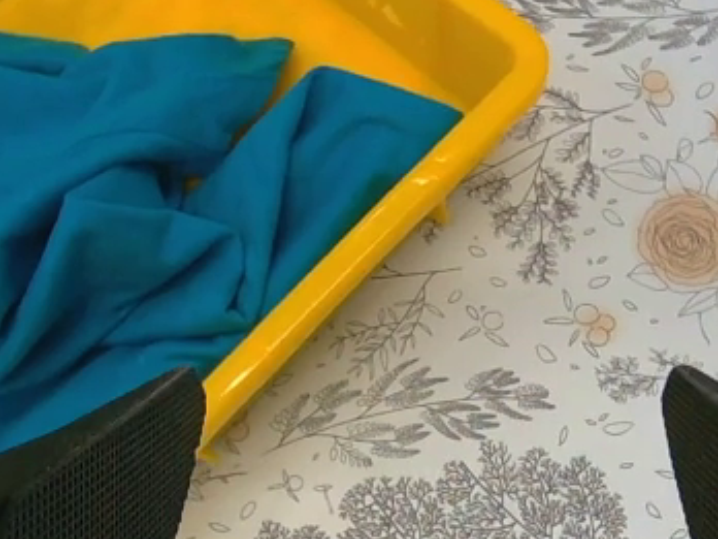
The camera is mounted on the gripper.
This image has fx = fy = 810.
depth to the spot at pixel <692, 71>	13.2 inches.
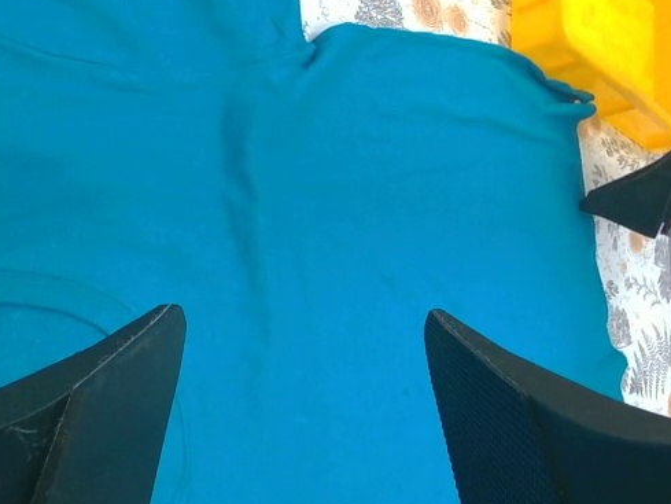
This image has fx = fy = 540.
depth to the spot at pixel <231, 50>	12.4 inches.
